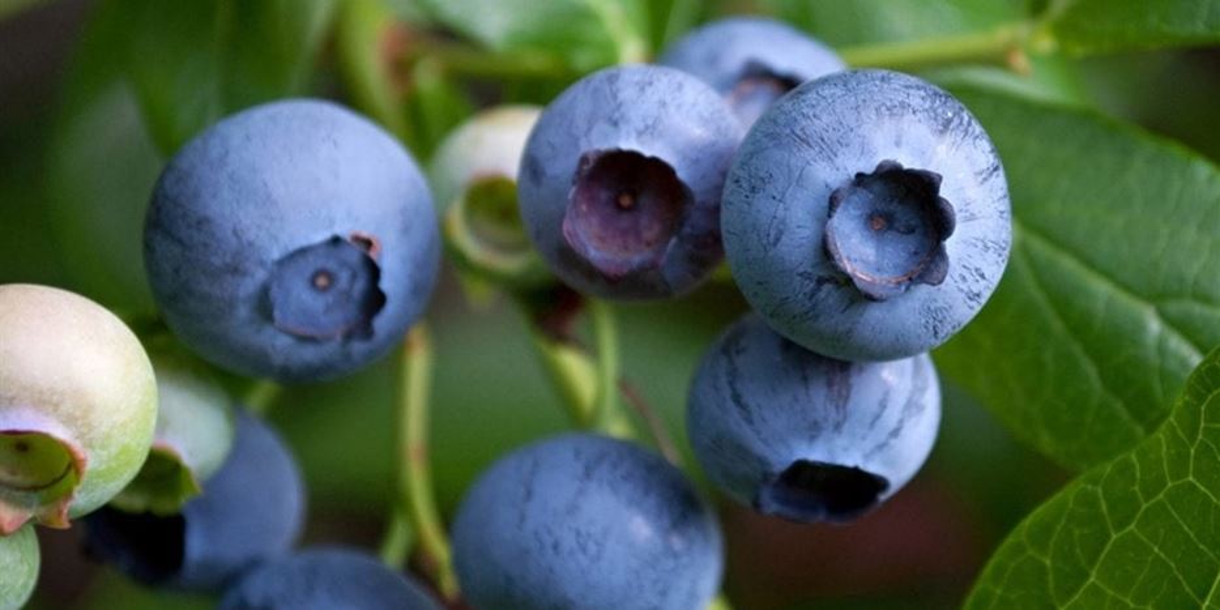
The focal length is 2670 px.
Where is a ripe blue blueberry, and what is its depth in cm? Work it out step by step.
Position in the image: (291, 242)
Endpoints: (145, 257), (435, 226)
Size in pixels = sqrt((435 - 145)^2 + (257 - 226)^2) = 292 px
Actual size: about 1.6 cm
Distance = focal length * actual size / size in pixels = 2670 * 1.6 / 292 = 14.6 cm
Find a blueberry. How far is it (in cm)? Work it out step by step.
Position in the image: (866, 217)
Endpoints: (845, 73), (890, 358)
Size in pixels = sqrt((890 - 845)^2 + (358 - 73)^2) = 289 px
Actual size: about 1.4 cm
Distance = focal length * actual size / size in pixels = 2670 * 1.4 / 289 = 12.9 cm
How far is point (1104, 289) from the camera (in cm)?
16.2
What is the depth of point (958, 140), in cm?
13.1
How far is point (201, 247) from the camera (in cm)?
14.3
